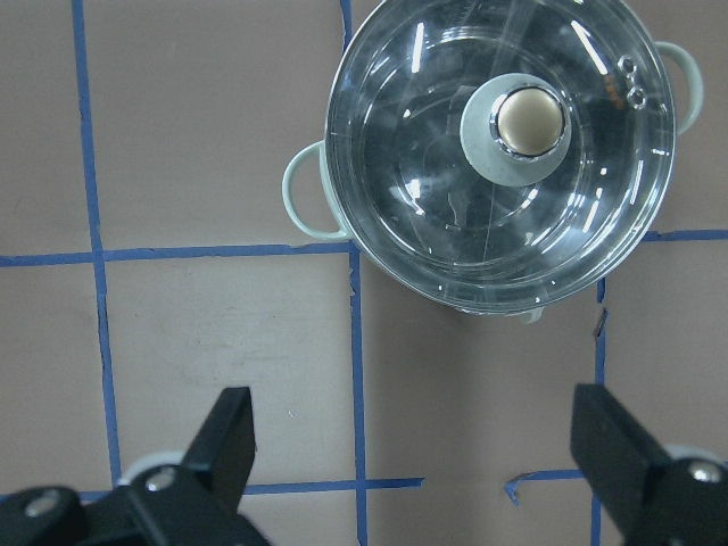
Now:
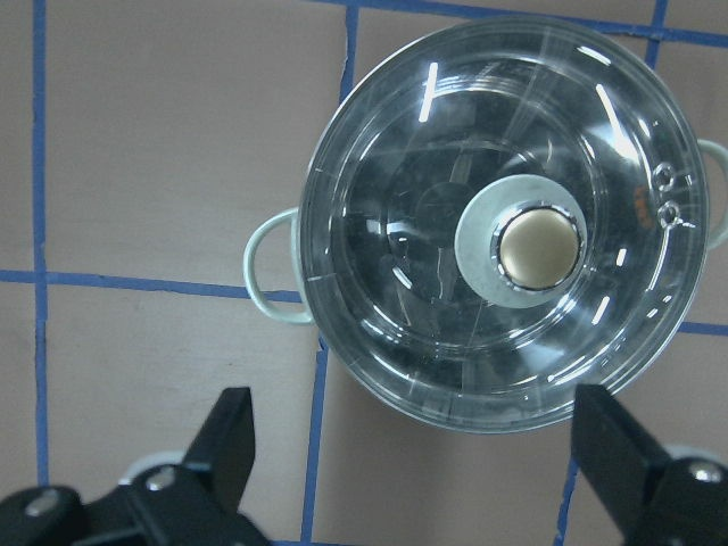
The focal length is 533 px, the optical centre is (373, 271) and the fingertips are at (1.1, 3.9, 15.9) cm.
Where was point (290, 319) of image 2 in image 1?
[327, 235]
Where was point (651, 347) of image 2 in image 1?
[644, 218]
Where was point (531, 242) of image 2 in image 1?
[522, 115]
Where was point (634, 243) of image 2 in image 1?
[615, 130]
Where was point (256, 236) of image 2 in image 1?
[290, 166]
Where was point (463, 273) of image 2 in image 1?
[471, 162]
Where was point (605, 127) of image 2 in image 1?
[573, 39]
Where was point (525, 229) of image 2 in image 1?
[515, 105]
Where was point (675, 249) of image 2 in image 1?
[650, 129]
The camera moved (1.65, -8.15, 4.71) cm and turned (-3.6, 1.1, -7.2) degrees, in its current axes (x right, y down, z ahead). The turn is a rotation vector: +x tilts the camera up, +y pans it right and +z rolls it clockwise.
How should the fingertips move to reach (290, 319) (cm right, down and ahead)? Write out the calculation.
In image 1: (327, 235)
Lens distortion: small
With the camera's turn undone = (327, 235) rotated by (3.6, -1.1, 7.2) degrees = (323, 195)
Shift in y = 195 - 319 = -124 px
Pixels from centre = 195 - 271 = -76 px
Depth = (focal length · move down - pixels from centre · move ahead) / shift = (533 · (-8.15) - (-76) · 4.71) / (-124) = (-4343.95 - (-357.96)) / (-124) = -3985.99 / (-124) = 32.1 cm
Right of the camera = (x - centre x) · depth / focal length = (290 - 373) · 32.1 / 533 = -5.0 cm
Down from the camera = (y - centre y) · depth / focal length = (319 - 271) · 32.1 / 533 = 2.9 cm
From the fingertips = (right, down, depth) - fingertips = (-5.0, 2.9, 32.1) - (1.1, 3.9, 15.9) = (-6.1, -1.0, 16.2) cm
Would the fingertips close on that exact spot? no
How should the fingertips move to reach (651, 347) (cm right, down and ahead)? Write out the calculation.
In image 1: (644, 218)
Lens distortion: small
With the camera's turn undone = (644, 218) rotated by (3.6, -1.1, 7.2) degrees = (639, 218)
Shift in y = 218 - 347 = -129 px
Pixels from centre = 218 - 271 = -53 px
Depth = (focal length · move down - pixels from centre · move ahead) / shift = (533 · (-8.15) - (-53) · 4.71) / (-129) = (-4343.95 - (-249.63)) / (-129) = -4094.32 / (-129) = 31.7 cm
Right of the camera = (x - centre x) · depth / focal length = (651 - 373) · 31.7 / 533 = 16.5 cm
Down from the camera = (y - centre y) · depth / focal length = (347 - 271) · 31.7 / 533 = 4.5 cm
From the fingertips = (right, down, depth) - fingertips = (16.5, 4.5, 31.7) - (1.1, 3.9, 15.9) = (15.4, 0.6, 15.8) cm
Would the fingertips close on that exact spot? no
